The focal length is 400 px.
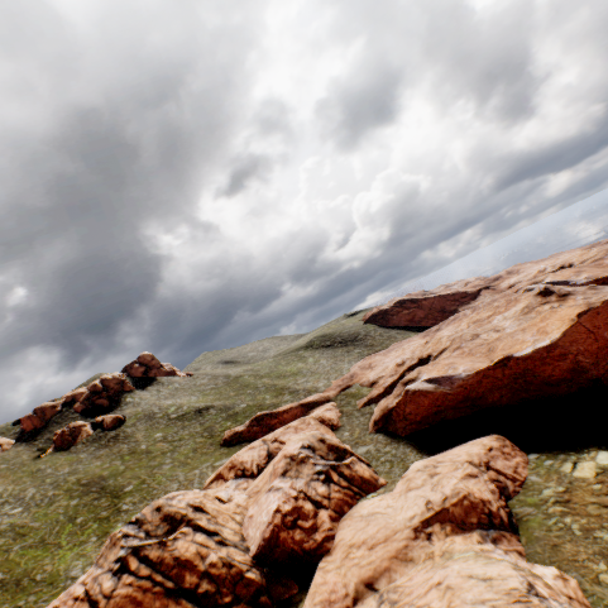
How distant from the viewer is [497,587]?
20302 millimetres

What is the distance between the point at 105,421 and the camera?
6894 cm

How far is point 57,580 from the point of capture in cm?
3554

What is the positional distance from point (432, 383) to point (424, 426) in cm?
537

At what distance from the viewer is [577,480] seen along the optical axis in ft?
114

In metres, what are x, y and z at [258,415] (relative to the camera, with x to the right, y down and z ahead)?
(-6.99, 16.86, 59.22)

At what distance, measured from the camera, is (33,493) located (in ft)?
173

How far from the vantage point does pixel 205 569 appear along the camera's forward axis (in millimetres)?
29920

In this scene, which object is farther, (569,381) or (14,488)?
(14,488)

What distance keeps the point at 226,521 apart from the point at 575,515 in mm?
27858

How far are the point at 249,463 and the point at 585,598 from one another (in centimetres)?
3141

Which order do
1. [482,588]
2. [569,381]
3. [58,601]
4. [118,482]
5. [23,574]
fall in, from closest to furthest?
1. [482,588]
2. [58,601]
3. [23,574]
4. [569,381]
5. [118,482]

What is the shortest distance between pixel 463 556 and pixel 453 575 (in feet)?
14.0

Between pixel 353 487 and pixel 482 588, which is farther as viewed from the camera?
pixel 353 487

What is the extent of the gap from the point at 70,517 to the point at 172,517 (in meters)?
22.1

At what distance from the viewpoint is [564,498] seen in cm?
3318

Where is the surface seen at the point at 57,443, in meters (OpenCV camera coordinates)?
(-43.49, 24.82, 67.37)

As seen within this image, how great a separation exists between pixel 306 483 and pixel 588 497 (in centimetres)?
2211

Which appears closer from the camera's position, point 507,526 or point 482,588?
point 482,588

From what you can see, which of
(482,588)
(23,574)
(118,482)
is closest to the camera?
(482,588)

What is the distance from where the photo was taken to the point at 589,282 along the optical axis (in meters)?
66.6

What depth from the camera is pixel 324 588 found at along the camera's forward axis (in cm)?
2820

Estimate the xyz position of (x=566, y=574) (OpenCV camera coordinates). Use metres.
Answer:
(16.51, 17.31, 26.48)
